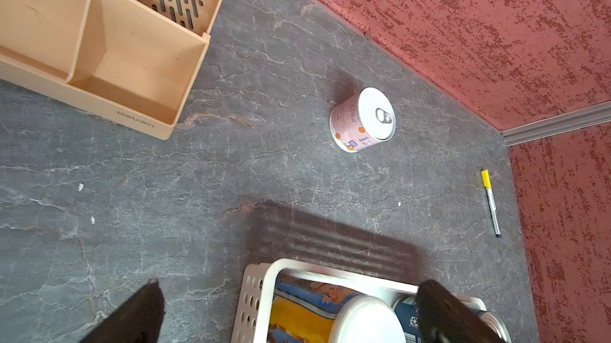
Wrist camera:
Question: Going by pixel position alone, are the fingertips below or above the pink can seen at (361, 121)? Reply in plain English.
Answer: The fingertips appear below the pink can seen at (361, 121) in the camera image.

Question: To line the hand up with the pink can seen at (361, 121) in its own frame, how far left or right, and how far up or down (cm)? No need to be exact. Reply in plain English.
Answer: The alignment correction needed for the pink can seen at (361, 121) in the gripper's own frame is 10 cm right and 5 cm down.

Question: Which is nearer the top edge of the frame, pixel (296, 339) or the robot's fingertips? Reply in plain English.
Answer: The robot's fingertips are closer to the top edge than pixel (296, 339).

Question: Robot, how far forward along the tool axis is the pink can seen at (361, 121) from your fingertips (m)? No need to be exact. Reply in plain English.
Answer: The forward offset of the pink can seen at (361, 121) from the gripper's fingertips along the approach axis is 0.27 m.

